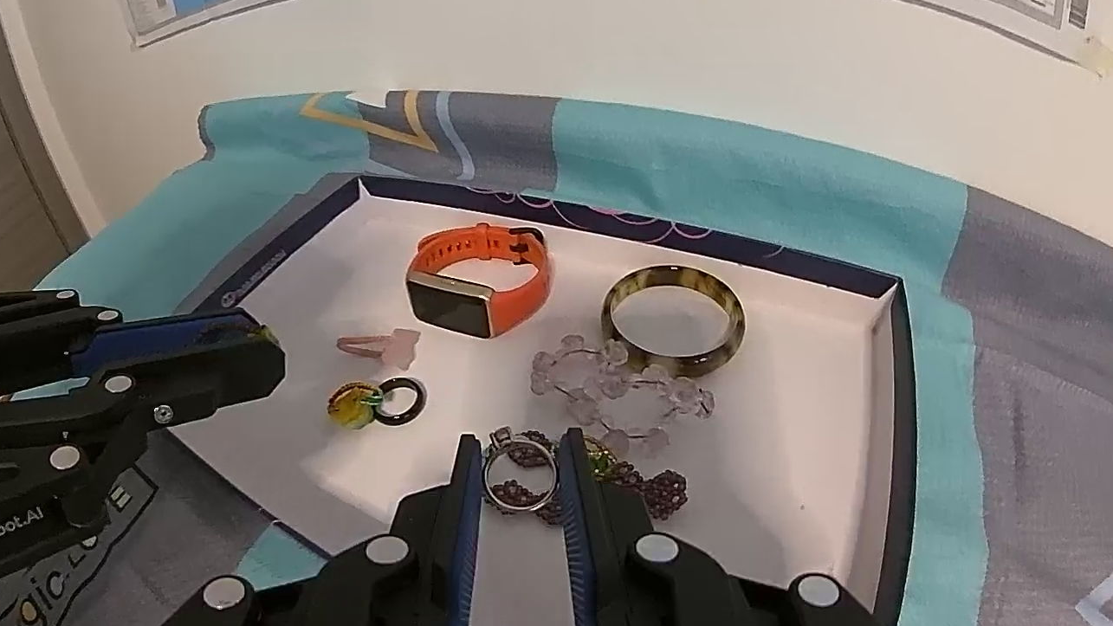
Can I get the width of the orange smartwatch?
[1] 0.04 meters
[2] 0.10 meters
[3] 0.06 meters
[3] 0.06 meters
How far is it from the orange smartwatch at 453,304 over to the pink clip at 395,347?
[1] 0.27 meters
[2] 0.13 meters
[3] 0.06 meters
[4] 0.03 meters
[4] 0.03 meters
